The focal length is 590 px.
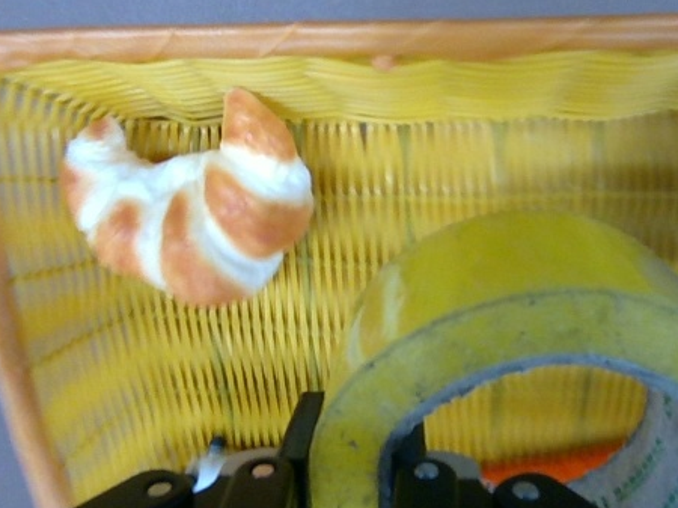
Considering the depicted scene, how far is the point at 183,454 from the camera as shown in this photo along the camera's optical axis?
0.32 m

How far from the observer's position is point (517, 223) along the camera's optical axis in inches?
5.60

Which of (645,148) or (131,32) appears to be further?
(645,148)

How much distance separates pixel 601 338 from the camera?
110 millimetres

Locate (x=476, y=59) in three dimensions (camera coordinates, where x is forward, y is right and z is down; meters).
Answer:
(0.190, 0.046, -0.065)

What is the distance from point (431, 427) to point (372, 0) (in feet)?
0.68

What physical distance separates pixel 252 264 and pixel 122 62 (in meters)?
0.09

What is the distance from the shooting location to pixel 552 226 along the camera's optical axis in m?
0.14

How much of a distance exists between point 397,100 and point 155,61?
3.51 inches

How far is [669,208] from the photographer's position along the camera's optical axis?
24.5 centimetres

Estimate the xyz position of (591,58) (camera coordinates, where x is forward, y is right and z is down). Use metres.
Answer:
(0.184, 0.084, -0.065)

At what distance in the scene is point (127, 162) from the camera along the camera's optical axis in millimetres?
243

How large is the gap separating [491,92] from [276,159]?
8.6 centimetres

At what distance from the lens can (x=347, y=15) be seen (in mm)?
243

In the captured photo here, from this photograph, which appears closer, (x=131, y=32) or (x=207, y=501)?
(x=207, y=501)

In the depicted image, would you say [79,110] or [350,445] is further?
[79,110]

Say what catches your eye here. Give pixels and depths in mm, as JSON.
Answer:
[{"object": "glazed toy croissant", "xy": [196, 213], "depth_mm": 230}]

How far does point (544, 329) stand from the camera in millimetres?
111
